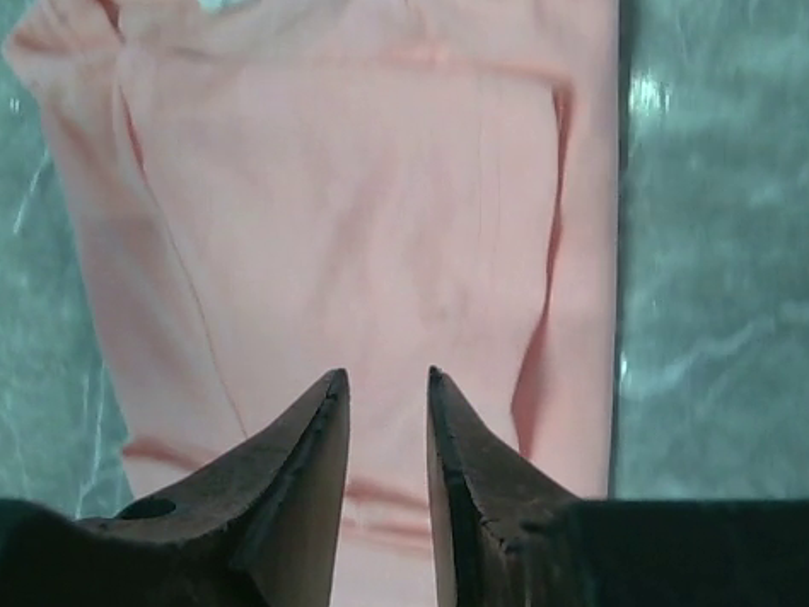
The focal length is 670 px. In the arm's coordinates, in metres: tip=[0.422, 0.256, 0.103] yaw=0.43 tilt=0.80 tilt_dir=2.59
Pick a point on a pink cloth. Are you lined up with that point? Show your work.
Pink cloth: at (352, 169)
Where the gripper would land if lowered straight down: (525, 307)
Offset right in the picture ≈ -0.067 m
Offset up in the picture ≈ 0.043 m
Picture right, in the arm's axes = (cos(yaw), sin(yaw)) = (cos(0.43), sin(0.43)) = (0.909, 0.417)
Picture up, in the arm's axes = (-sin(yaw), cos(yaw)) = (-0.417, 0.909)
Move = offset right × picture right + offset up × picture up = -0.067 × (0.909, 0.417) + 0.043 × (-0.417, 0.909) = (-0.079, 0.011) m
New position = tip + move = (0.422, 0.256) + (-0.079, 0.011) = (0.343, 0.267) m
Length of the move = √((-0.079)² + 0.011²) = 0.080 m
Lined up (within 0.02 m)? 0.080 ≥ 0.02, so no
